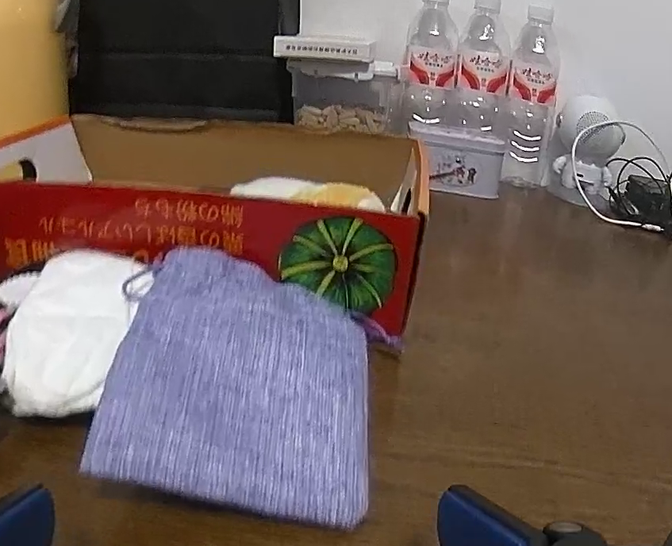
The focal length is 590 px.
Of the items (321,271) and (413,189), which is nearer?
(321,271)

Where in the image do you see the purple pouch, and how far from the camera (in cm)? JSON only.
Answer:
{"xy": [240, 397], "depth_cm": 20.7}

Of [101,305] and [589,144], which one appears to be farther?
[589,144]

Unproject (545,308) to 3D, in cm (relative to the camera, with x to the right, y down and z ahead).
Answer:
(14.1, 2.0, 37.8)

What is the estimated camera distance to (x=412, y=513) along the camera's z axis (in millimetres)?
200

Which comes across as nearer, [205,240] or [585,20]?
[205,240]

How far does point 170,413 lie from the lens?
191 mm

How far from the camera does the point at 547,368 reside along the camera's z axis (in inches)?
12.09

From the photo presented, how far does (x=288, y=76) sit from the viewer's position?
24.87 inches

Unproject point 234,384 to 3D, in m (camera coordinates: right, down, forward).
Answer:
(-0.037, 0.041, 0.210)

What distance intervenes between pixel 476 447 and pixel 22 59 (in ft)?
1.822

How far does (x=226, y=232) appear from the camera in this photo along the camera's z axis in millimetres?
295

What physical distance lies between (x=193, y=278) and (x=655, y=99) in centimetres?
68.6

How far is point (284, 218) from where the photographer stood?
0.949ft

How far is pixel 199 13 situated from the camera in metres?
0.610

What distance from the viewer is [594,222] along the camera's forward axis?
60.6 centimetres

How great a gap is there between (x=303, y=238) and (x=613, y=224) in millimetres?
462

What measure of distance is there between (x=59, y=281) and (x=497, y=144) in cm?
48.1
